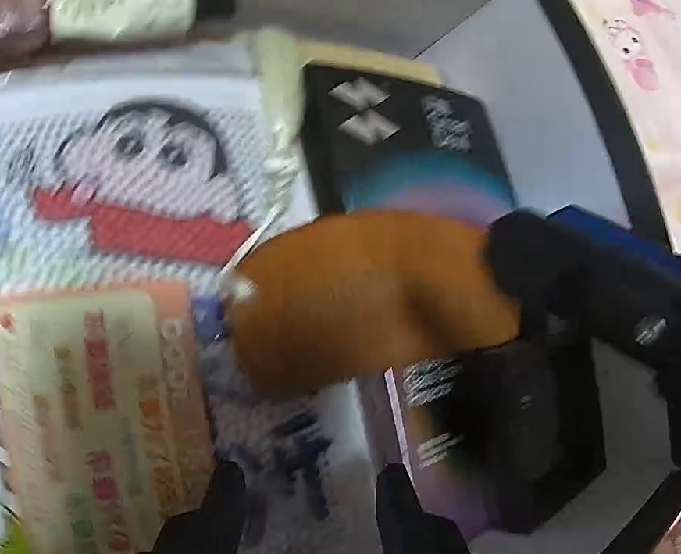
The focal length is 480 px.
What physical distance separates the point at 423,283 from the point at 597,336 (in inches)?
3.13

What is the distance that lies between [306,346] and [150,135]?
0.075m

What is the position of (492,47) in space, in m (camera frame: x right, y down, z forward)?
(0.076, -0.116, 0.212)

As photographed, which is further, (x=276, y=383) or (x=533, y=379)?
(x=533, y=379)

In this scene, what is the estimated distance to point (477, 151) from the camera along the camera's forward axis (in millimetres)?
202

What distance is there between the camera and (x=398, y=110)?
18.0 cm

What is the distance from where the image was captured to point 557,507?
15.3 cm

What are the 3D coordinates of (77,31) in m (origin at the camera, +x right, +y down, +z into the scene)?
(-0.079, -0.081, 0.121)

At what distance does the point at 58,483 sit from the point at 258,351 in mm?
62

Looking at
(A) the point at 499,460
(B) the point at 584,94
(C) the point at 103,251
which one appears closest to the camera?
(C) the point at 103,251

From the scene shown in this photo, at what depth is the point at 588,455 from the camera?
0.172 m

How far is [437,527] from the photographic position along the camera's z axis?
0.282 feet

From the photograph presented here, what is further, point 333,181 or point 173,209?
point 333,181

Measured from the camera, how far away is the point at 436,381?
157 millimetres

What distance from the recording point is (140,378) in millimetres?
108

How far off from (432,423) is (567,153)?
0.131 metres

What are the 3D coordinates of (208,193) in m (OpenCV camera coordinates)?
(-0.036, -0.024, 0.130)

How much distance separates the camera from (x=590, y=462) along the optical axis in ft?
0.562

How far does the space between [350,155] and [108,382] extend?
0.104m

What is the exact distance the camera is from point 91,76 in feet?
0.398

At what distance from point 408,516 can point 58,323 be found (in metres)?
0.092

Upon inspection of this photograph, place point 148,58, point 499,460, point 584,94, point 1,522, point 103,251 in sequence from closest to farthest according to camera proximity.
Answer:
point 1,522
point 103,251
point 148,58
point 499,460
point 584,94

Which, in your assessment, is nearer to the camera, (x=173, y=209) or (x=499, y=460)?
(x=173, y=209)
